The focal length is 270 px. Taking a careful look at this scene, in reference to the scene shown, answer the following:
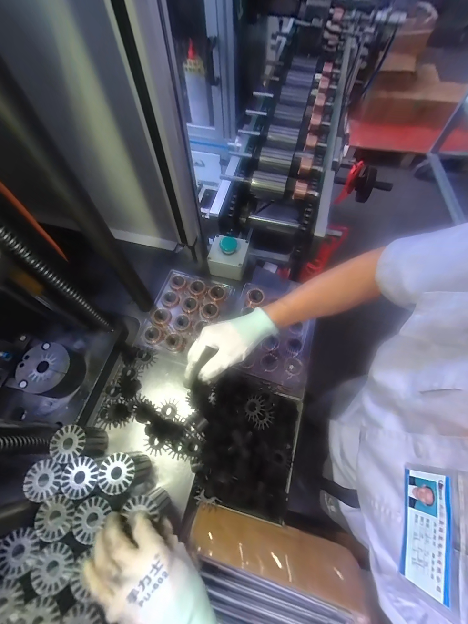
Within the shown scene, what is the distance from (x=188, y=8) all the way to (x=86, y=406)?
96.3cm

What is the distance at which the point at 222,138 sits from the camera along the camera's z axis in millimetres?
940

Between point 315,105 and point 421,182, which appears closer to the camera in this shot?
point 315,105

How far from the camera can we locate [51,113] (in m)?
0.435

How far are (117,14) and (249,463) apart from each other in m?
0.618

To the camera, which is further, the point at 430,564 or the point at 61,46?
the point at 61,46

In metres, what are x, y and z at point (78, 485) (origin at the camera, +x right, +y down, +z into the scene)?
(-0.229, 0.256, 0.389)

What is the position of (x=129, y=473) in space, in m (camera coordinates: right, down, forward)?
(-0.156, 0.241, 0.392)

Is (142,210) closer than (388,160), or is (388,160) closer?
(142,210)

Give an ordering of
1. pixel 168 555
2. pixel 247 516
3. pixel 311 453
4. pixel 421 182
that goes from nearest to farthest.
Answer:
pixel 168 555
pixel 247 516
pixel 311 453
pixel 421 182

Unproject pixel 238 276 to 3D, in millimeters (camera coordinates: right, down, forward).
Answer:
(10, -81, 611)

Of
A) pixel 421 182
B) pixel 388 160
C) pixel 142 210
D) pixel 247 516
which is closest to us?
pixel 247 516

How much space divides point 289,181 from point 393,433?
31.79 inches

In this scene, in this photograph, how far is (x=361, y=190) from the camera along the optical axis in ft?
2.673

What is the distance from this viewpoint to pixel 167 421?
48.5 cm

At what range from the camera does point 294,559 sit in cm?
41.6

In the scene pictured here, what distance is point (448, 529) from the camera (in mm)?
215

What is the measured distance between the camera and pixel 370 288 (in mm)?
406

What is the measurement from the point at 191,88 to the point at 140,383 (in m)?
0.913

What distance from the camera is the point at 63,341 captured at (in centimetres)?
53.5

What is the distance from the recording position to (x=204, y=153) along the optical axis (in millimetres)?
1015

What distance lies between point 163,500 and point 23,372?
320 millimetres

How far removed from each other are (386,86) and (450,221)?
110.5cm
